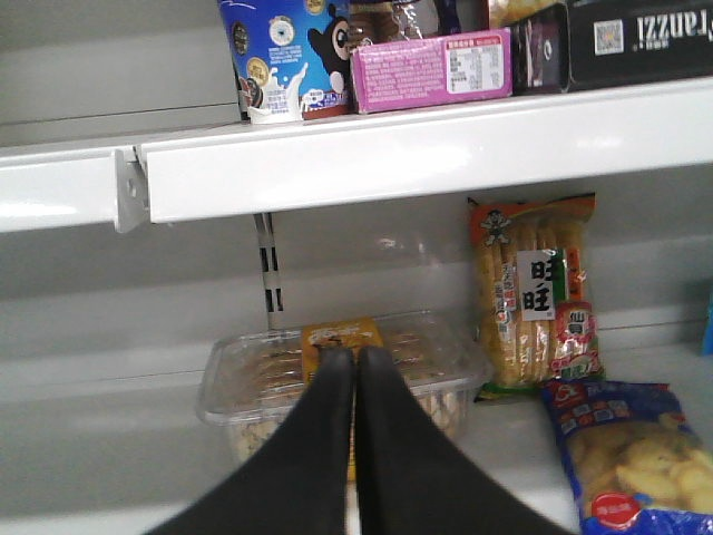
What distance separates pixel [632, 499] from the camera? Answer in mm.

Roughly 372 mm.

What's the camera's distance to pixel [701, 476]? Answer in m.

0.387 m, roughly.

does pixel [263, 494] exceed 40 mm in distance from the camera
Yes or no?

Yes.

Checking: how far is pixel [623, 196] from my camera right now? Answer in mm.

I'd say 618 mm.

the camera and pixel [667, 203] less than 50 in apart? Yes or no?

Yes.

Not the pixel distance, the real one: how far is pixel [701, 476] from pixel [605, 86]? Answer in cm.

Roughly 29.7 cm.

